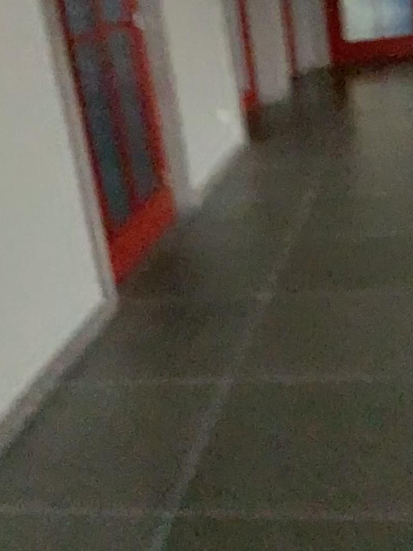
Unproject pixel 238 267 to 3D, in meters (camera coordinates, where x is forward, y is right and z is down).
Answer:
(3.87, 0.15, -0.04)

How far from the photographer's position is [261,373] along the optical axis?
2.92 m

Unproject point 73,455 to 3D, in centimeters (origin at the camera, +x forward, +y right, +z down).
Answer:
(263, -40, 54)

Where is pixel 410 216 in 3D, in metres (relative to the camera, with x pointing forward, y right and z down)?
(4.14, 1.03, -0.29)

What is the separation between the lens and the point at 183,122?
4726mm

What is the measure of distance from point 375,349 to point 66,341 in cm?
115

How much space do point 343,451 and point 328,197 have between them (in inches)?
94.9

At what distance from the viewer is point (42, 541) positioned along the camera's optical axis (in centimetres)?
229

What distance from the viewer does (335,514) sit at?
2.18m

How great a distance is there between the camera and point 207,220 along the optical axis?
4553mm

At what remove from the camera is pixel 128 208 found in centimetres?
420

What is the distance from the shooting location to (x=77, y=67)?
3.57 metres

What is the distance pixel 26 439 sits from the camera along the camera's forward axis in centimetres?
274

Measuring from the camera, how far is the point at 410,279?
3.45 m
